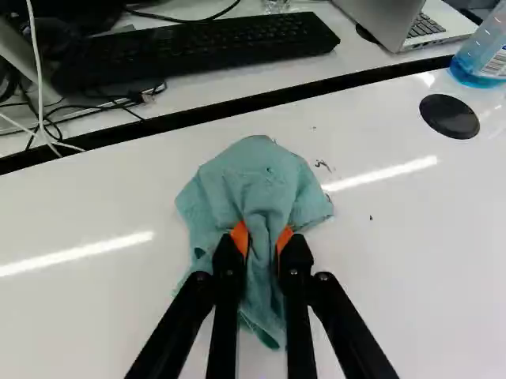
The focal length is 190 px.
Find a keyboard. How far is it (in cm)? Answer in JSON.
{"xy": [159, 53], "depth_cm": 28.9}
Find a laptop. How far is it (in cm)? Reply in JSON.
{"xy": [405, 25], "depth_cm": 27.9}
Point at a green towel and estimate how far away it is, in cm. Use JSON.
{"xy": [257, 183], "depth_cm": 15.2}
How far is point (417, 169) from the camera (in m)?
0.244
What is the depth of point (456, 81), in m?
0.308
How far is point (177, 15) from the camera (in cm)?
38.0
